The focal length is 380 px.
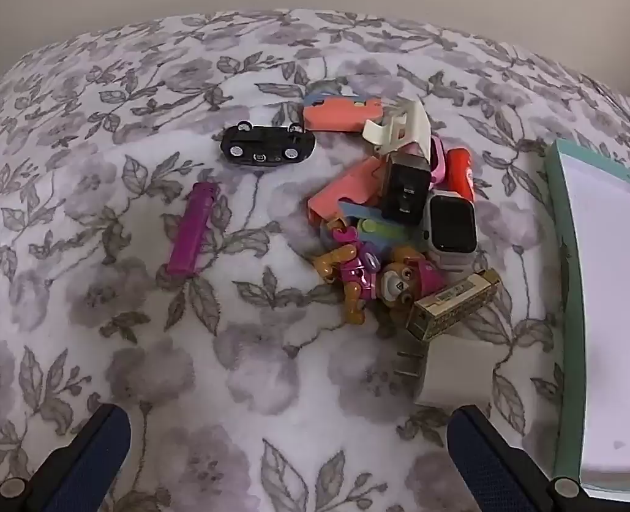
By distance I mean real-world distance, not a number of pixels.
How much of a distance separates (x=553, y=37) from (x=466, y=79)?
0.23 metres

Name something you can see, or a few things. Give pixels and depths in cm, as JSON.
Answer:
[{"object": "flowery blanket", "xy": [56, 321], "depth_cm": 23.8}, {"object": "white plug", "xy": [452, 376], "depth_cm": 19.4}, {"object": "purple stick", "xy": [194, 228], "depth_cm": 26.7}]

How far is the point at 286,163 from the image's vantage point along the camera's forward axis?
299mm

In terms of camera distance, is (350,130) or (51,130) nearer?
(350,130)

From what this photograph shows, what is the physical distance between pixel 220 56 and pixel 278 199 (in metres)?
0.25

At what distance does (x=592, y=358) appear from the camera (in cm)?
21.7

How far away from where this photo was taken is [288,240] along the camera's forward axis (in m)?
0.27

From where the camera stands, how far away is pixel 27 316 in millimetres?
241

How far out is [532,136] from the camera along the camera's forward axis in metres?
0.33

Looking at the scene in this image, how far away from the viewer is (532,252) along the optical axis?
264mm

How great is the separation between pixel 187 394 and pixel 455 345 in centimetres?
16.5

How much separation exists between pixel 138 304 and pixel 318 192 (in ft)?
0.52

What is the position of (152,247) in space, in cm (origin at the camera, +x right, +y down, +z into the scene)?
(-12.4, -0.8, 26.9)

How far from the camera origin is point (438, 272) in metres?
0.23

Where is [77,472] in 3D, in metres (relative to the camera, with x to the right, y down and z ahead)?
(-0.053, 0.047, 0.062)

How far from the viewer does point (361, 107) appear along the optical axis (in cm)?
31.6

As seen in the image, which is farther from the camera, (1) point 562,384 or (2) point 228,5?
(2) point 228,5

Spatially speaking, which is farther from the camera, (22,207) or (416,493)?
(22,207)
